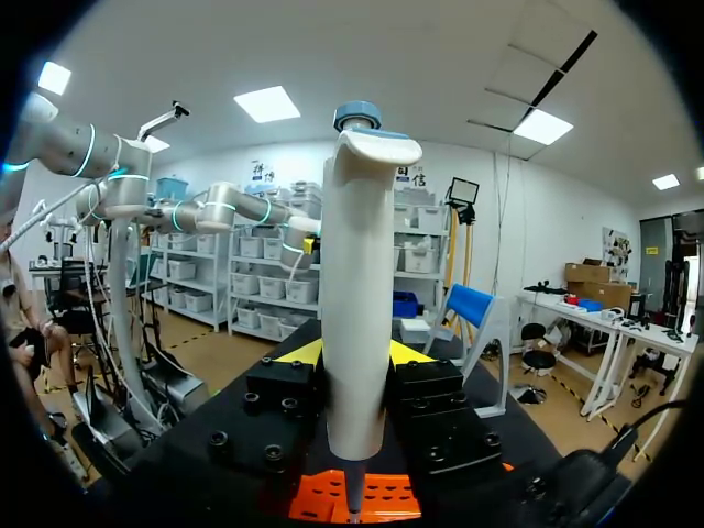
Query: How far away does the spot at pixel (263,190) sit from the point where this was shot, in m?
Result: 2.871 m.
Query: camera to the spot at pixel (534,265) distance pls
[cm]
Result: 248.0 cm.
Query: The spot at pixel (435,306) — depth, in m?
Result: 2.528 m.
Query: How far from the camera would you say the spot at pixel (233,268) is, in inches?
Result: 111.4 in.
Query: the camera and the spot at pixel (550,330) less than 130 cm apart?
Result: No.
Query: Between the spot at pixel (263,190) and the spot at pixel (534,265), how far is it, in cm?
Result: 382.0 cm.
